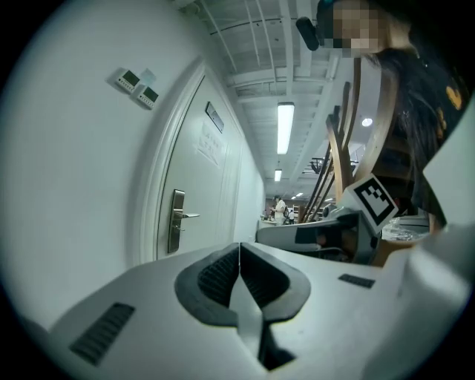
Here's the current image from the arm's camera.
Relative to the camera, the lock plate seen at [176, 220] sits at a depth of 0.528 m.
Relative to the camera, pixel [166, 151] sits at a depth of 0.444 m.
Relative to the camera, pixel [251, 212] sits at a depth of 2.334 m.
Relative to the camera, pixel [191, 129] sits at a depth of 0.588 m.
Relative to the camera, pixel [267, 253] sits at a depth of 0.082 m.
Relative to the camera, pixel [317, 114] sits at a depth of 1.260 m.
